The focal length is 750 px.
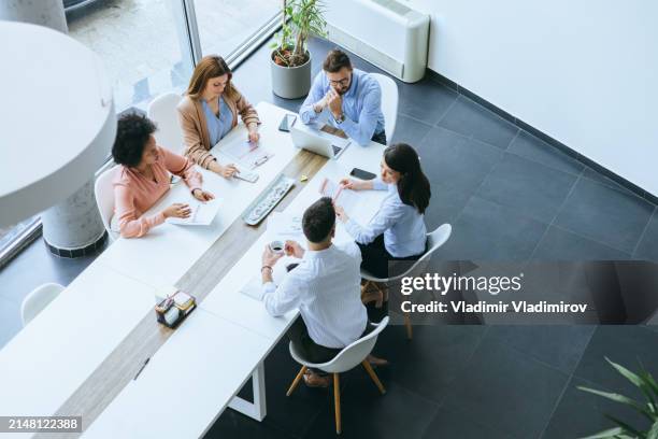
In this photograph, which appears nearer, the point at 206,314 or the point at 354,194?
the point at 206,314

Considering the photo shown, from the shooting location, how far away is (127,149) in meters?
4.00

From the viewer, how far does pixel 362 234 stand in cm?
410

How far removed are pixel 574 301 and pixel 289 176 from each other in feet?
6.69

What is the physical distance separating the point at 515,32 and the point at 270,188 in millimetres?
2568

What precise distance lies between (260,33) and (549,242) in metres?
3.41

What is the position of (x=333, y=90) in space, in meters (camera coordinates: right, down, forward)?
(0.03, -0.81, 4.75)

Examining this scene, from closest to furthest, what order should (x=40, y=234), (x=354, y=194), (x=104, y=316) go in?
1. (x=104, y=316)
2. (x=354, y=194)
3. (x=40, y=234)

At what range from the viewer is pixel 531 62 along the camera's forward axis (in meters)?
5.78

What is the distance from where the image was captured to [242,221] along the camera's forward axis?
420cm

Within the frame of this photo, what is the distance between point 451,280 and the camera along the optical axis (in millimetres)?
5012

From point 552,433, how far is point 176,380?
2.11m

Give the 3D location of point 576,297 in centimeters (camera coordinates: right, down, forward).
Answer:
(162, 51, 491)

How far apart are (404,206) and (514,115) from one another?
2513 millimetres

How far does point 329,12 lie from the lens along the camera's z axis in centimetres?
688

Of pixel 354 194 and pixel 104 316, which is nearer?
pixel 104 316

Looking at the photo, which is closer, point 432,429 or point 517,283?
point 432,429

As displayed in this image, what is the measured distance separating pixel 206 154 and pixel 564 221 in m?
2.62

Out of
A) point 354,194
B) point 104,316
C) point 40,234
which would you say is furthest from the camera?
point 40,234

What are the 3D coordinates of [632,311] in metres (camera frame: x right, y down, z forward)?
(1.96, 0.59, 4.83)

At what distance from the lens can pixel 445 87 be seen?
6582 millimetres

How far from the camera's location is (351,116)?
4910mm

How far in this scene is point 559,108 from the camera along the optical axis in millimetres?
5797
